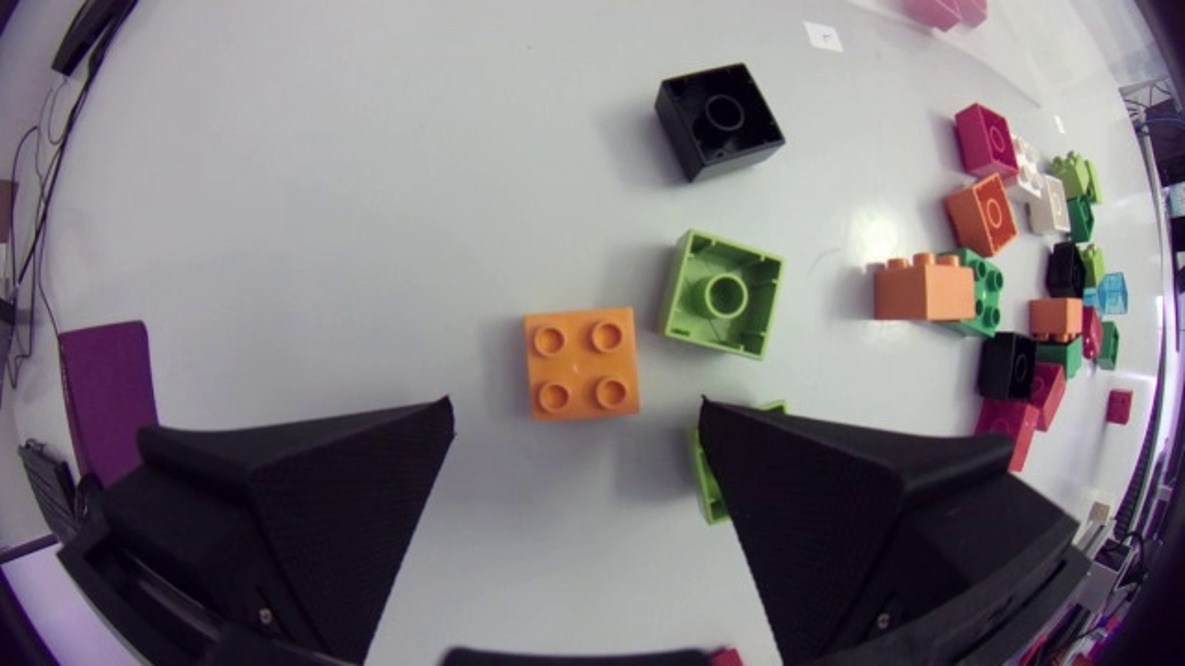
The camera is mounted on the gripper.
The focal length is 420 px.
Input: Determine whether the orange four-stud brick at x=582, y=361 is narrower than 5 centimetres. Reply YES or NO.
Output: YES
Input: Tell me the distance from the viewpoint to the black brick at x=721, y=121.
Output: 12.4 centimetres
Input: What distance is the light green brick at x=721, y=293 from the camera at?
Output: 12.2 centimetres
